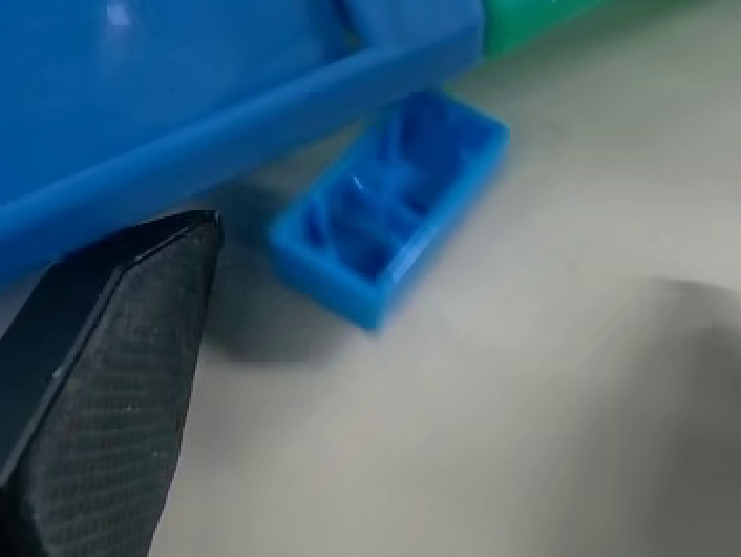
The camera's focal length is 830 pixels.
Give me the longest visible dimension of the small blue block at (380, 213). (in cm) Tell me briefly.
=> 3.0 centimeters or so.
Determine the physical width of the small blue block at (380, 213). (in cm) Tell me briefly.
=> The small blue block at (380, 213): about 1.6 centimeters.
